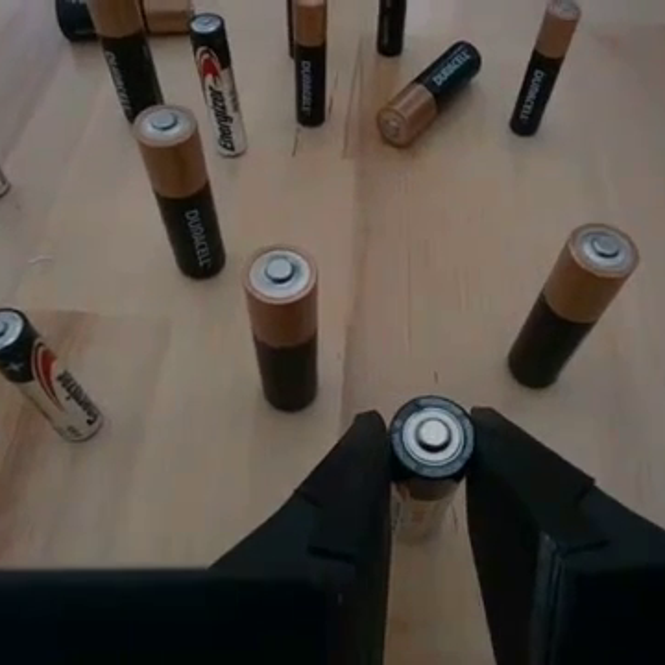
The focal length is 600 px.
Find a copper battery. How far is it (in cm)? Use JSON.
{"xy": [597, 265], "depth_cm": 11.8}
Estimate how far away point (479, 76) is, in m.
0.23
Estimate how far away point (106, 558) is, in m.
0.13
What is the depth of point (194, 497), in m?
0.14
